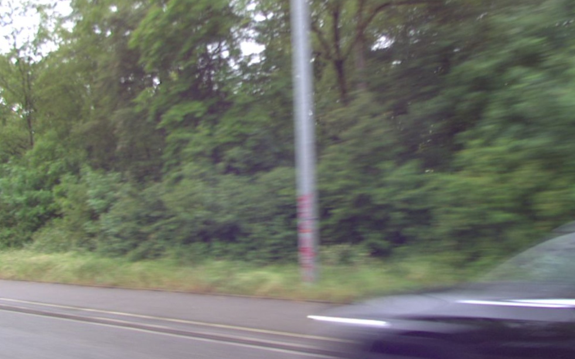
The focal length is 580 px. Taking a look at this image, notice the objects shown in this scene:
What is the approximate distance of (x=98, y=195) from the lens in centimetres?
2064

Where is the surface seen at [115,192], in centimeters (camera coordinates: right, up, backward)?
(-651, -48, -2172)

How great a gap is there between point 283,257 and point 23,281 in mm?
9820

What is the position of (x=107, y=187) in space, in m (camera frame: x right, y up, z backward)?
(-6.65, -0.27, -21.25)

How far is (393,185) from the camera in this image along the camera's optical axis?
1449 centimetres

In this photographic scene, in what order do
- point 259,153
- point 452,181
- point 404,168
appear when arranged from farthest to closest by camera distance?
point 259,153, point 404,168, point 452,181

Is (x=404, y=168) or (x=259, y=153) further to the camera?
(x=259, y=153)

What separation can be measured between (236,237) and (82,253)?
647 cm

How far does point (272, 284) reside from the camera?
1233 centimetres

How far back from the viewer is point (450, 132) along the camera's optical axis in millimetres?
15120

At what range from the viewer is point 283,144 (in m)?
19.9

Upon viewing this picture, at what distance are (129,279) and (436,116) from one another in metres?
8.87

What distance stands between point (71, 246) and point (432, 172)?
46.0ft

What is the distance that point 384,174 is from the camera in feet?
47.0

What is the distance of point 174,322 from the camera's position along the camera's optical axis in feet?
32.0

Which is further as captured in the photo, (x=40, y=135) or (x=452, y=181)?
(x=40, y=135)

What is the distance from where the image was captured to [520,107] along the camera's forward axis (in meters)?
13.0

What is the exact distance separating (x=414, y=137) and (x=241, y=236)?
566cm

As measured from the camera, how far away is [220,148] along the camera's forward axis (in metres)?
19.3

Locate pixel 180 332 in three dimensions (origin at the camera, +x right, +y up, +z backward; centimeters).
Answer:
(-173, -238, -910)

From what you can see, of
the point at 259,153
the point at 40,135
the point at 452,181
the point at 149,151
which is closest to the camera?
the point at 452,181

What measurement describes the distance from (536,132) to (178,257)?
9.24 meters
